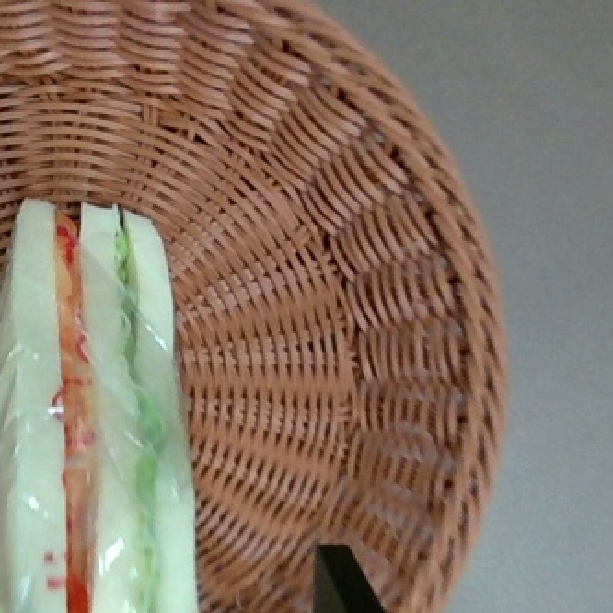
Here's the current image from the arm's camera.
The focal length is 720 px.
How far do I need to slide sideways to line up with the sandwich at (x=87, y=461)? Left: 2.4 cm
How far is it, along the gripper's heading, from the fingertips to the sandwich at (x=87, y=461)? 4.8 cm
